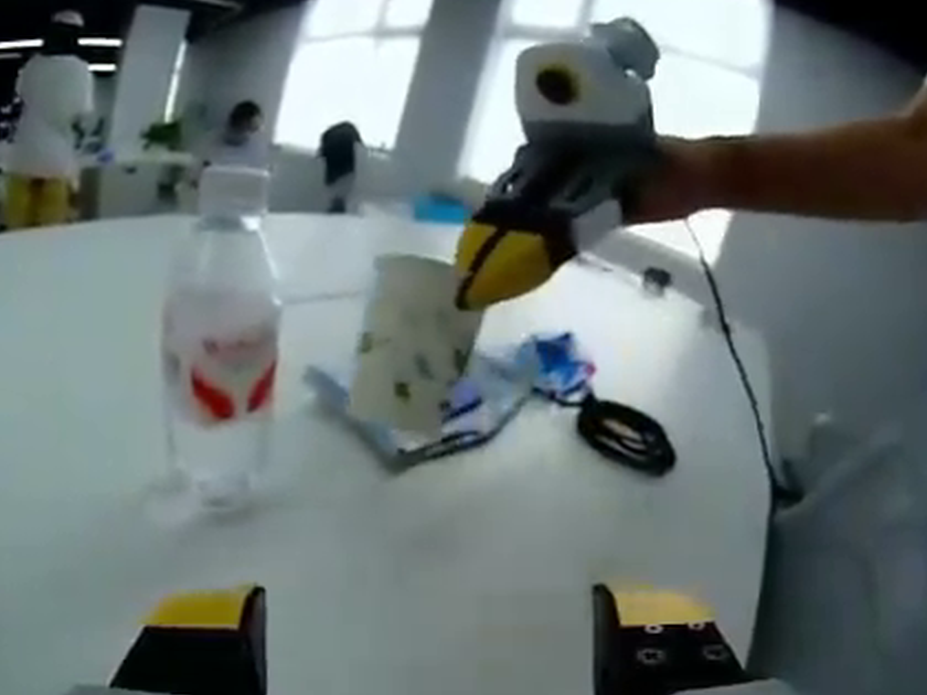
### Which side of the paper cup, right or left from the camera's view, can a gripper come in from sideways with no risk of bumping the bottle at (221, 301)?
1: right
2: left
1

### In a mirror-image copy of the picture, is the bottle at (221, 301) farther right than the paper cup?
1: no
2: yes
2

